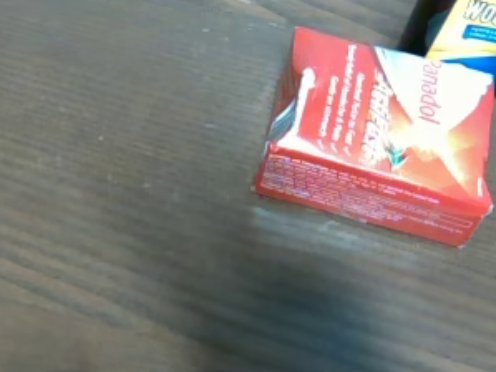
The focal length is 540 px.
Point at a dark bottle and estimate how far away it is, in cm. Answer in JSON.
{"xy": [491, 0], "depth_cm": 20.1}
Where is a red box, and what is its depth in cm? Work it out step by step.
Position in the image: (377, 145)
Edge pixels: (273, 111), (484, 162)
Apparent span = sqrt((484 - 273)**2 + (162 - 111)**2) = 217 px
Physical span ~ 8.2 cm
Depth = focal length * physical span / apparent span = 540 * 8.2 / 217 = 20.4 cm
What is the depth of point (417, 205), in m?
0.203
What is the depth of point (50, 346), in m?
0.188
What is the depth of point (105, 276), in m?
0.202
